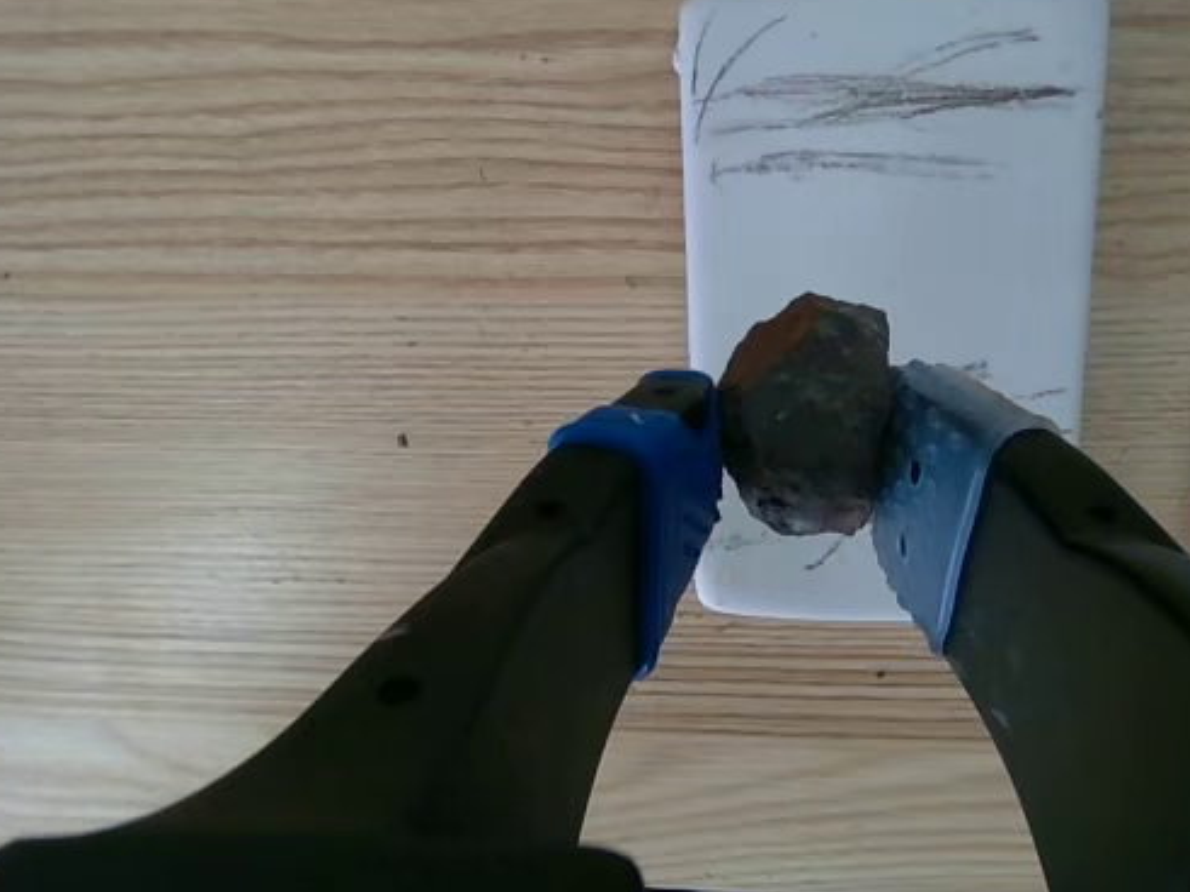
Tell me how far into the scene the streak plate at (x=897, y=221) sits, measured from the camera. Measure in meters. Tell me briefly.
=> The streak plate at (x=897, y=221) appears at a camera distance of 0.143 meters.
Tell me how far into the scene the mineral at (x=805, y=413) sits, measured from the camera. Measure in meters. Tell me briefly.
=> The mineral at (x=805, y=413) appears at a camera distance of 0.125 meters.
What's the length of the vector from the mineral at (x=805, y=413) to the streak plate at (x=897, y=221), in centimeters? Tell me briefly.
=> Straight-line distance, the mineral at (x=805, y=413) to the streak plate at (x=897, y=221): 3.7 centimeters.
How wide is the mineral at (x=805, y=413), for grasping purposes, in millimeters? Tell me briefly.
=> The estimated width of the mineral at (x=805, y=413) is 23 millimeters.
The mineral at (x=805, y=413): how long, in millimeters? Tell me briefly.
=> Measured along its longest side, the mineral at (x=805, y=413) is about 33 millimeters.
